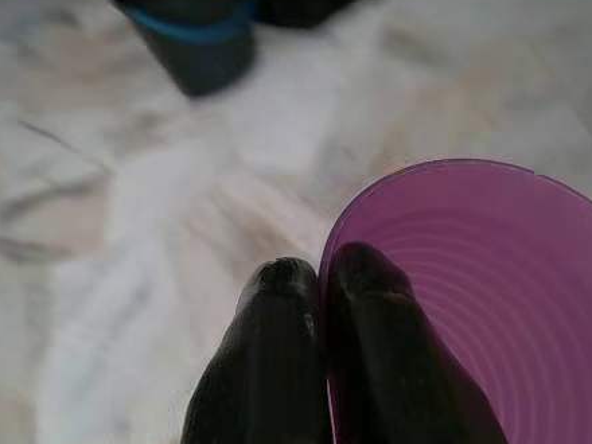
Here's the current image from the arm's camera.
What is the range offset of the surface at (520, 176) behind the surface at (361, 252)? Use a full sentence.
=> Seen from the camera, the surface at (520, 176) lies further off than the surface at (361, 252) by about 0.042 m.
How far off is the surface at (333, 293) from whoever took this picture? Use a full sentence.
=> The camera sees the surface at (333, 293) at a depth of 0.082 m.
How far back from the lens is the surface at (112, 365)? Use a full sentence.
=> The distance between the camera and the surface at (112, 365) comes out to 0.944 m.
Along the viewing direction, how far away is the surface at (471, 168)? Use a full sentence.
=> From where the picture was taken, the surface at (471, 168) is about 0.128 m away.
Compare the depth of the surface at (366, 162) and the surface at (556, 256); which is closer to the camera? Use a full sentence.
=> Comparing the surface at (366, 162) with the surface at (556, 256), the nearer to the camera is the surface at (556, 256).
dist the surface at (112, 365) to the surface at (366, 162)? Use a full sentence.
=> The distance from the surface at (112, 365) to the surface at (366, 162) is 0.591 m.
